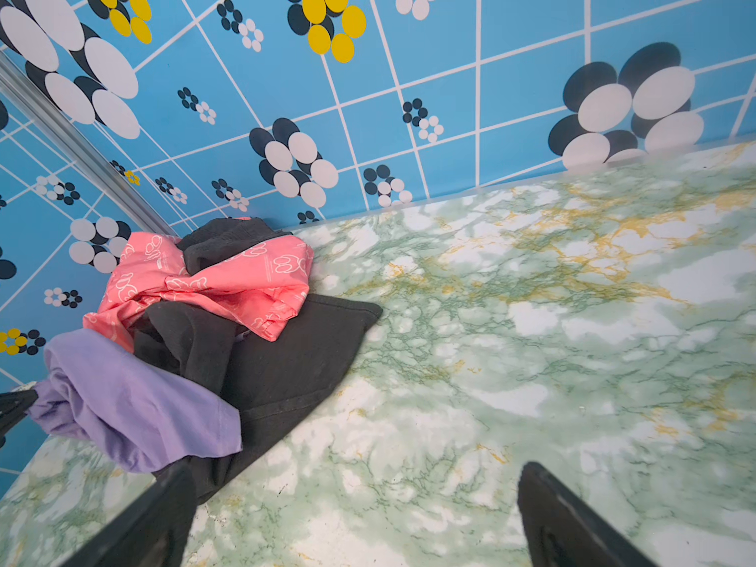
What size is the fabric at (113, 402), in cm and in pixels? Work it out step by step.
Physical size ~ 22.9 cm
Edges: (48, 371), (226, 456)
Size in pixels = sqrt((226 - 48)**2 + (456 - 371)**2) = 197 px
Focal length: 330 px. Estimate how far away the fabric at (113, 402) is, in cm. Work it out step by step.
Depth = focal length * physical size / size in pixels = 330 * 22.9 / 197 = 38.4 cm
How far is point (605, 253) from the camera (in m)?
0.36
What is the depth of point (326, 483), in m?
0.34
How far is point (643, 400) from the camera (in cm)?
26.8
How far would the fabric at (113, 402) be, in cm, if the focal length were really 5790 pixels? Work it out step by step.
Depth = focal length * physical size / size in pixels = 5790 * 22.9 / 197 = 673.1 cm
